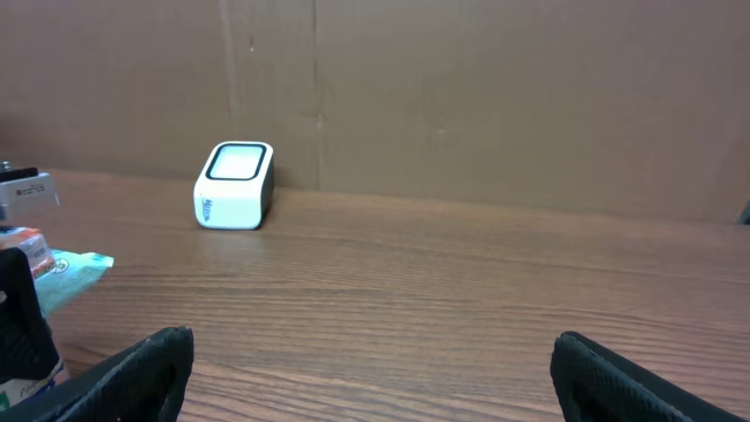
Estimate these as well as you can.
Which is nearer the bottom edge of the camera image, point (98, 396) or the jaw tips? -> point (98, 396)
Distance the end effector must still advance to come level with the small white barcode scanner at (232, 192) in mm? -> 384
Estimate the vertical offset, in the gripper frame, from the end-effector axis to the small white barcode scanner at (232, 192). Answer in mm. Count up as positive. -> -114
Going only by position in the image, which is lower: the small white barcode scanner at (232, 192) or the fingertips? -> the fingertips
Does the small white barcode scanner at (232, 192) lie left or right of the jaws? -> left
